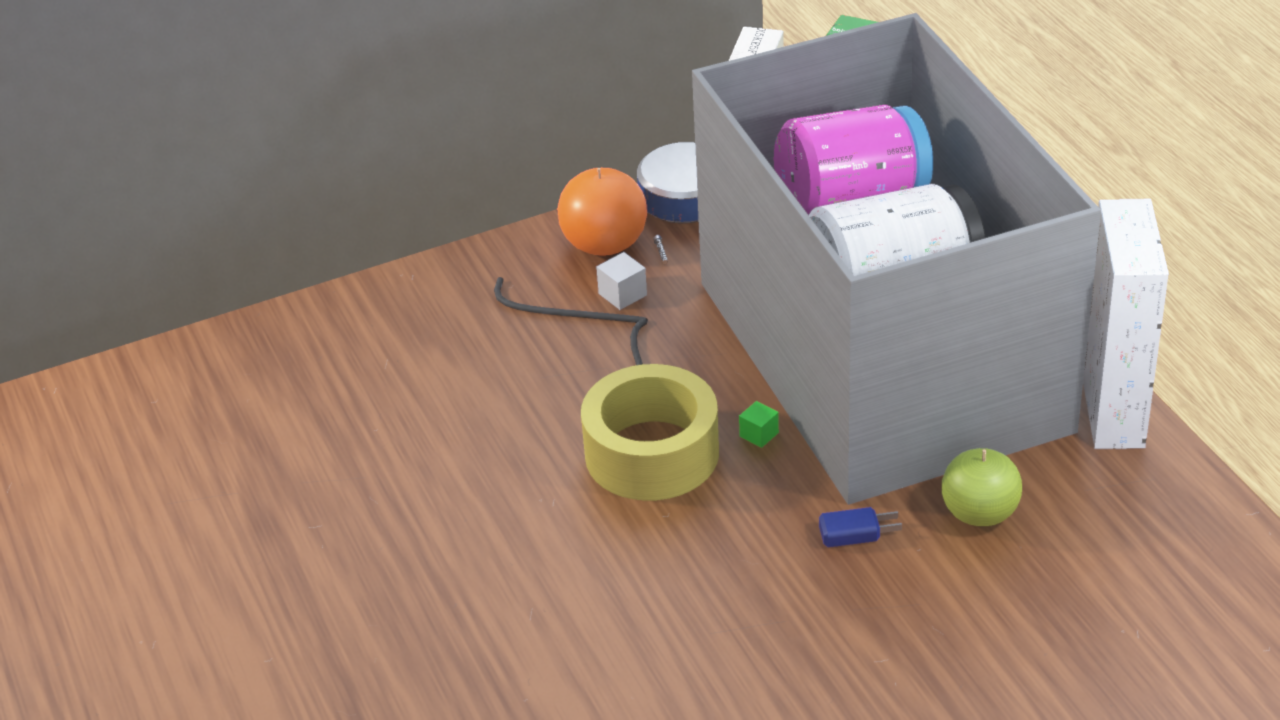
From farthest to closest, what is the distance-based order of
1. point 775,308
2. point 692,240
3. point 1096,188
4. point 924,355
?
point 1096,188
point 692,240
point 775,308
point 924,355

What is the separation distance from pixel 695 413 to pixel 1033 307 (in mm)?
281

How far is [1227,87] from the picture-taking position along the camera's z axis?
3.248 metres

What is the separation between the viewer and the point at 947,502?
1.637 meters

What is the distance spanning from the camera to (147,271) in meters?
2.148

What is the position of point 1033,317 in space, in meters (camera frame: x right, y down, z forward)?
(0.294, -0.032, 1.624)

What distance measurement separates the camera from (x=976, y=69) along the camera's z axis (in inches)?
130.74

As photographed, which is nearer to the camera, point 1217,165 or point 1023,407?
point 1023,407

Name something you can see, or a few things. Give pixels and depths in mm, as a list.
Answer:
- charger [854, 526]: 1635 mm
- block [759, 424]: 1718 mm

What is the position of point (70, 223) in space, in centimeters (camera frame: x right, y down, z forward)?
(-54.4, -13.0, 207.8)

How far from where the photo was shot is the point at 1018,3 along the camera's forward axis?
11.343ft

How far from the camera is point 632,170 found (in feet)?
7.662

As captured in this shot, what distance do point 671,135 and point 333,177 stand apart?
0.378 metres

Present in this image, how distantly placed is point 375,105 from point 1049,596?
35.27 inches

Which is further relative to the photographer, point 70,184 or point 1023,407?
point 70,184

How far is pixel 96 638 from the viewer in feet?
5.287

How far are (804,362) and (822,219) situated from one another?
0.365ft

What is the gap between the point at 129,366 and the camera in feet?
6.065
